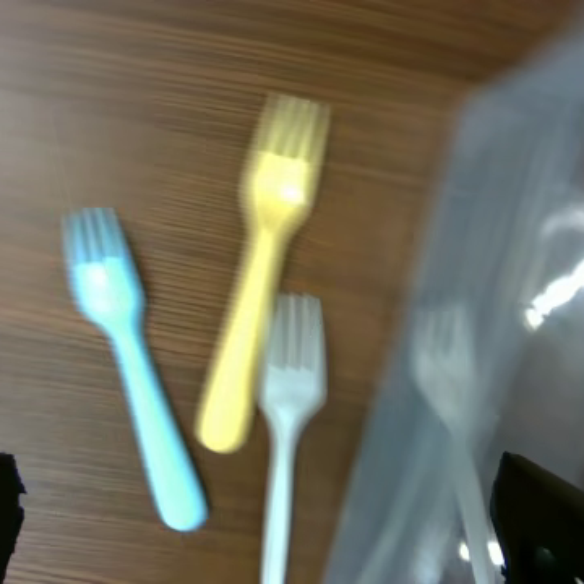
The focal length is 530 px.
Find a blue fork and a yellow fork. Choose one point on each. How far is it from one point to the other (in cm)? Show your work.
Blue fork: at (107, 294), depth ≈ 22.2 cm
Yellow fork: at (284, 163), depth ≈ 22.2 cm
Difference across the image ≈ 9.3 cm
Depth difference = 22.2 − 22.2 = 0.0 cm
Distance = √(difference across the image² + depth difference²) = √(9.3² + 0.0²) = 9.3 cm
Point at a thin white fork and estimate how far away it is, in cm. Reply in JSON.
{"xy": [292, 396], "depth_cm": 23.5}
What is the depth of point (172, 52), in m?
0.22
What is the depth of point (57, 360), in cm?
23.8
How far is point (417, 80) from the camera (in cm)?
22.3
